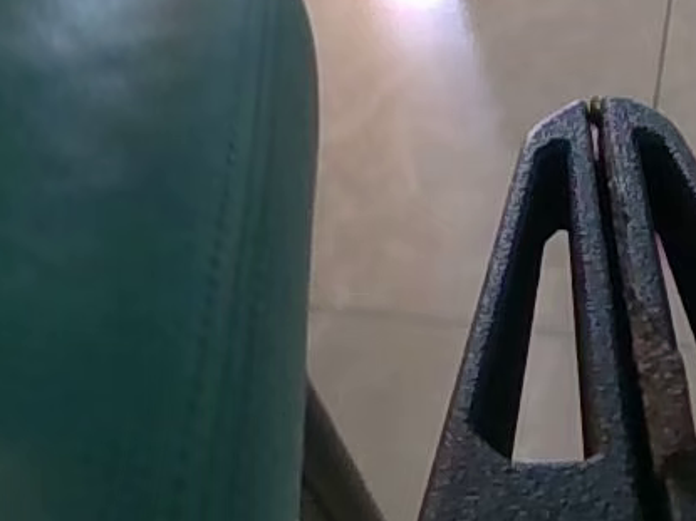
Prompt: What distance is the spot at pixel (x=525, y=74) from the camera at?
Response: Somewhere near 120.0 cm.

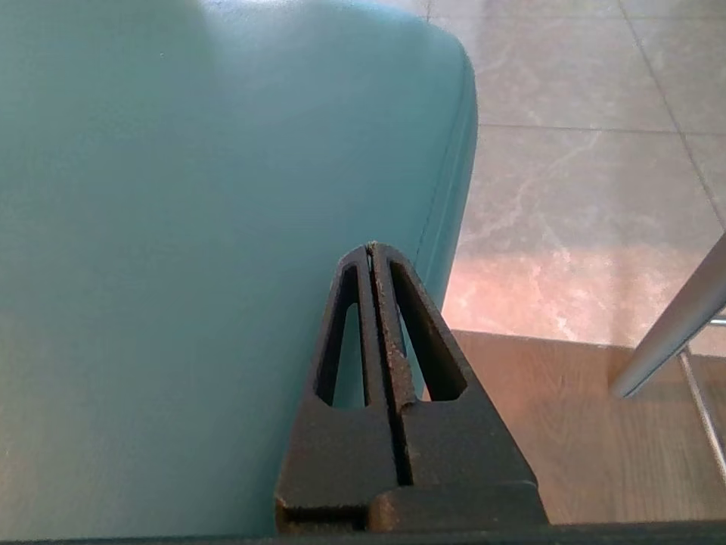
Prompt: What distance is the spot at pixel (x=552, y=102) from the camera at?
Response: Somewhere near 125.8 cm.

